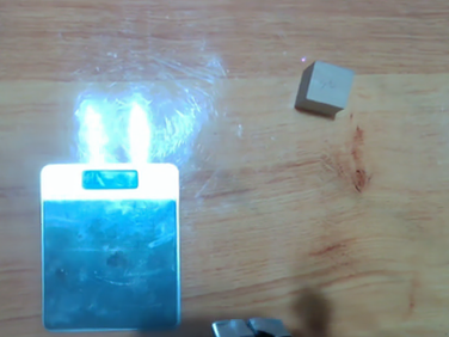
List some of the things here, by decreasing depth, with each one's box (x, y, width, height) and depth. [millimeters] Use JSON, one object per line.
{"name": "digital kitchen scale", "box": [41, 164, 139, 167], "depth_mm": 411}
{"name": "gray cube block", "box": [295, 61, 60, 55], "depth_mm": 398}

